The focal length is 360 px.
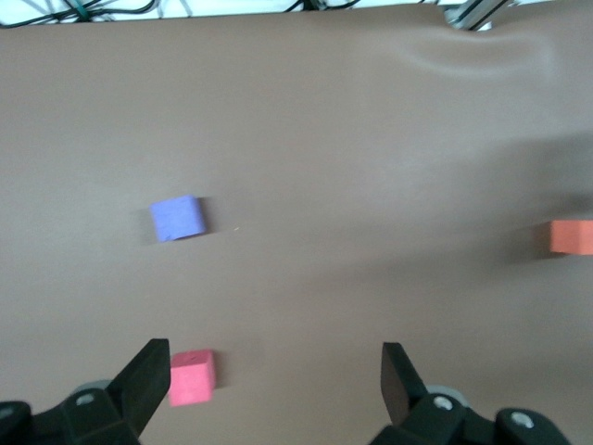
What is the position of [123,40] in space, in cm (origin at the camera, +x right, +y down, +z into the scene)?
(-28.4, -30.0, 57.4)

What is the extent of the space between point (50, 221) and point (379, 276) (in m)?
0.552

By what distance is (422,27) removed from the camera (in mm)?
636

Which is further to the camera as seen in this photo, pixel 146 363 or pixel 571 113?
pixel 571 113

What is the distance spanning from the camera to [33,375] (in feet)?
1.870

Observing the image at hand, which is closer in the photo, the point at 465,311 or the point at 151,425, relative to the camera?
the point at 151,425

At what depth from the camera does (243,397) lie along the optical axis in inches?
24.13

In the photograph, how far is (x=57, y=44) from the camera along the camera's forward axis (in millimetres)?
562

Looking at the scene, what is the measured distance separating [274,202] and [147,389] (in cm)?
49.2

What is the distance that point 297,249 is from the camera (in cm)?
61.8

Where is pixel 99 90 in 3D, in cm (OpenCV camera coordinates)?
(-32.1, -21.9, 57.2)

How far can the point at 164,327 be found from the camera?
1.948ft

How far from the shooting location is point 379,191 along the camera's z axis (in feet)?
2.079

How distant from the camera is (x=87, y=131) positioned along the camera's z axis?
57.1 centimetres

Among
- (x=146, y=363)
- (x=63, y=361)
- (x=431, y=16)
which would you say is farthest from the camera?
(x=431, y=16)

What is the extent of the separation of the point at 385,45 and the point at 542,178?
15.14 inches

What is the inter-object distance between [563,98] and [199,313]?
0.776 meters

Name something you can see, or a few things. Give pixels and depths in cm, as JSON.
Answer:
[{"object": "orange block", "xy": [571, 238], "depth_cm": 63.4}, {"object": "purple-blue cube", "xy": [177, 219], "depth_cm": 54.0}, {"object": "red-pink cube", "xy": [192, 377], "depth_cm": 54.8}]
